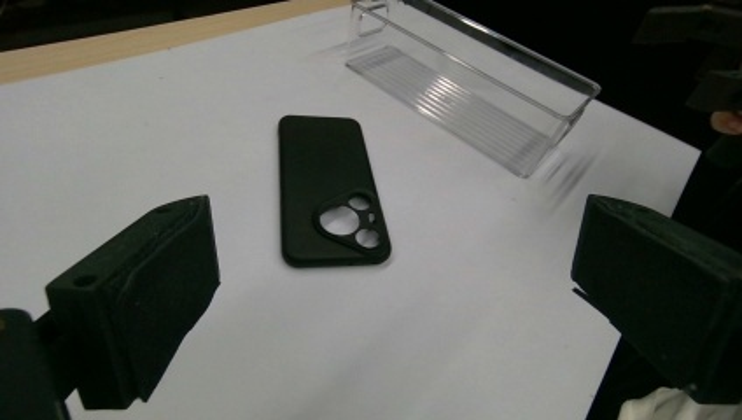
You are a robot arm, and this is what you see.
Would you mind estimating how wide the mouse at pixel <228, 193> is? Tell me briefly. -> This photo doesn't show any mouse.
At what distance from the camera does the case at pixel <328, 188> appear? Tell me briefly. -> I'd estimate 11.8 inches.
